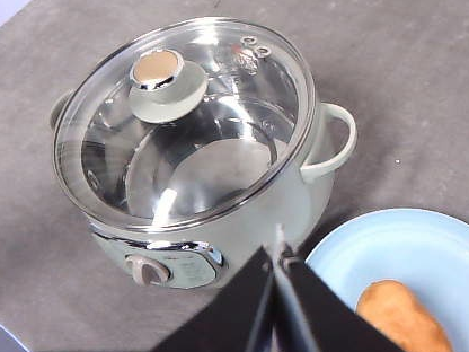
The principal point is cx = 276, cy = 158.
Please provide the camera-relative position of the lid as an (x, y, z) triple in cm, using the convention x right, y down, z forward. (-6.8, -3.0, 57.5)
